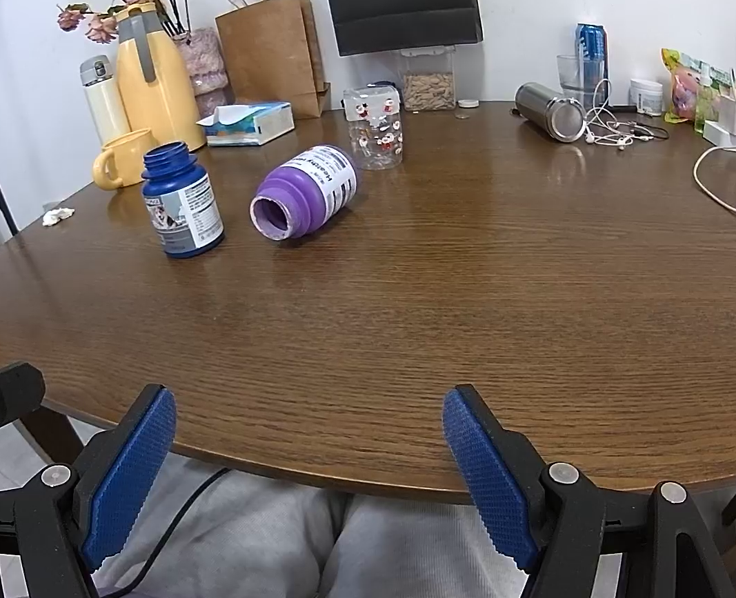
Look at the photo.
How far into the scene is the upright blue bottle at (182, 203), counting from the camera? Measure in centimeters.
approx. 33.3 centimeters

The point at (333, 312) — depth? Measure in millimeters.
approx. 277 millimeters

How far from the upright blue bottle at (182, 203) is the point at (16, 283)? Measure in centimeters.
approx. 26.6 centimeters

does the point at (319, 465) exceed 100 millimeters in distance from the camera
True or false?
true

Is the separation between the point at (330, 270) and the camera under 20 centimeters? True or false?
false

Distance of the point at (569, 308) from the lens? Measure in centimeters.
approx. 25.1 centimeters

